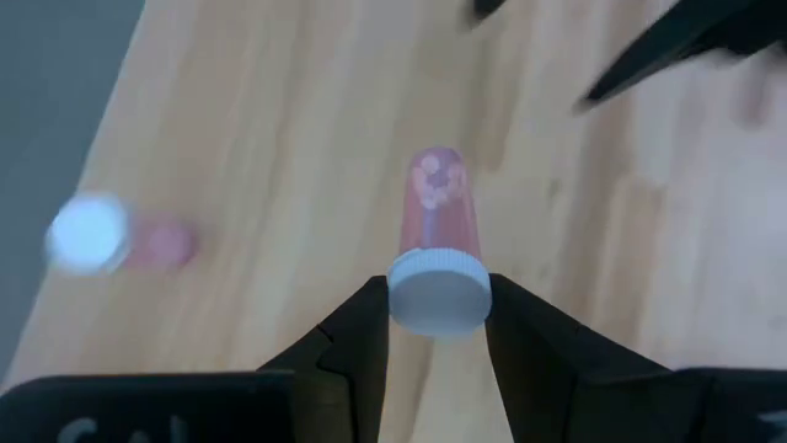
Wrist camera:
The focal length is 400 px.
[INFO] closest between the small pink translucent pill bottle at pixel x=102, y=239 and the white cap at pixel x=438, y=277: white cap
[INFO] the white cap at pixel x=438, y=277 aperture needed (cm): 2.4
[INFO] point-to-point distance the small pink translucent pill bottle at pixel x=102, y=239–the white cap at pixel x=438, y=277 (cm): 12.6
